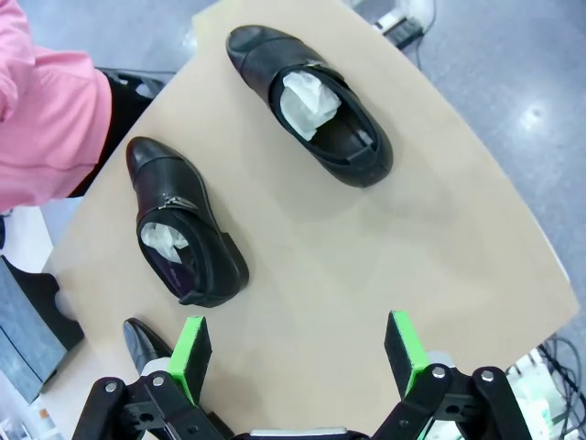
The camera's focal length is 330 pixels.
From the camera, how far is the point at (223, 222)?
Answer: 43.1 cm
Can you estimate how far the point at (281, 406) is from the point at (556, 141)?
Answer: 130.0 cm
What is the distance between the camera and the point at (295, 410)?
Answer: 41.4 cm
